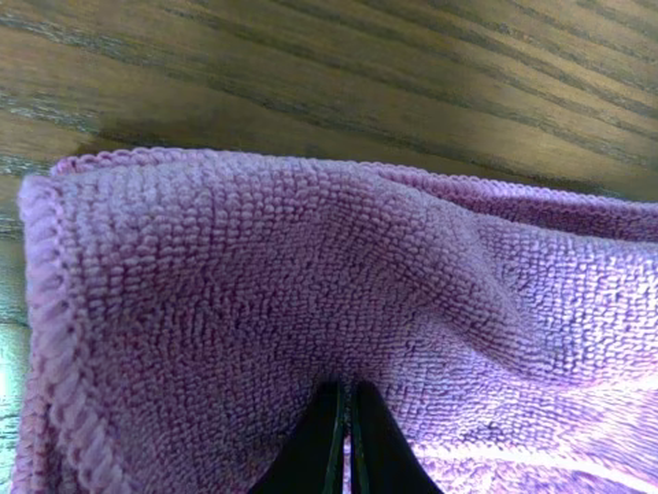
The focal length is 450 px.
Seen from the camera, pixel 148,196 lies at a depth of 6.9cm.
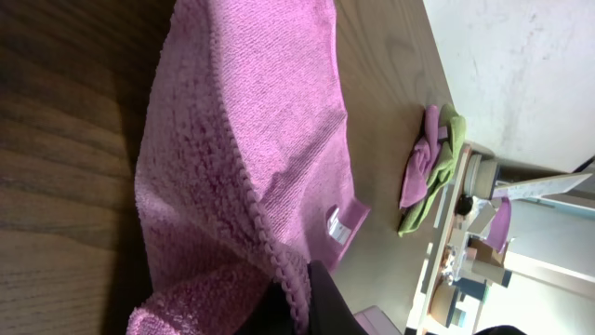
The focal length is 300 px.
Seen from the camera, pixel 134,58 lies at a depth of 13.5cm.
